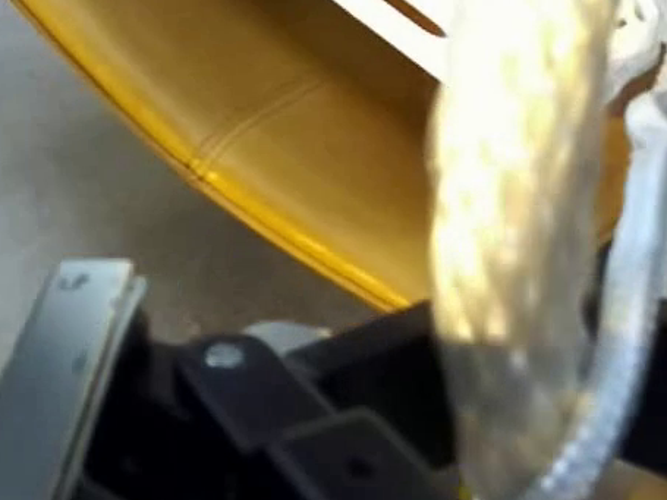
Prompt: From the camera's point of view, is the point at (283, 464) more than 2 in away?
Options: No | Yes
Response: Yes

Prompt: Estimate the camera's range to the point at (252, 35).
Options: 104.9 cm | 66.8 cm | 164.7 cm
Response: 66.8 cm

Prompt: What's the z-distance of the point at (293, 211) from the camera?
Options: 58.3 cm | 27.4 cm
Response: 58.3 cm

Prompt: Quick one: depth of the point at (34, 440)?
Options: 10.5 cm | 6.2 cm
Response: 10.5 cm

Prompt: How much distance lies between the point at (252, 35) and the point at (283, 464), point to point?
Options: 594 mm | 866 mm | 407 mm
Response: 594 mm

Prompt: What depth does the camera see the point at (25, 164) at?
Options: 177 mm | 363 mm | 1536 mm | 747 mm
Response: 747 mm

